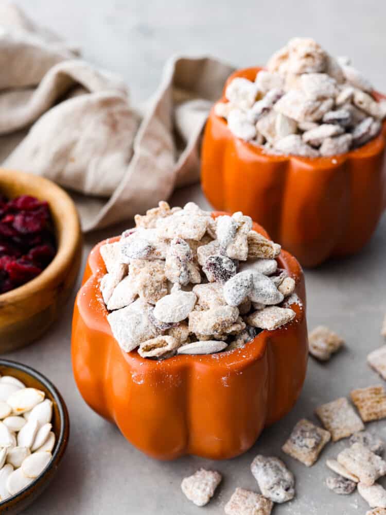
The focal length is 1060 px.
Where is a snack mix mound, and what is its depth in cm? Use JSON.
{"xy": [193, 284], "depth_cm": 47.9}
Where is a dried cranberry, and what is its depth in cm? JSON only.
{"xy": [21, 272], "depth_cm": 53.6}
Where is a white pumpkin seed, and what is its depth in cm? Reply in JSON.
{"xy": [24, 399], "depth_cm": 49.9}
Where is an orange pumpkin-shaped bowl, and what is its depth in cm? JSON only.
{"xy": [187, 382], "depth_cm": 46.2}
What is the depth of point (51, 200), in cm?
58.1
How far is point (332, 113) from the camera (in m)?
0.554
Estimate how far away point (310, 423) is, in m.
0.520
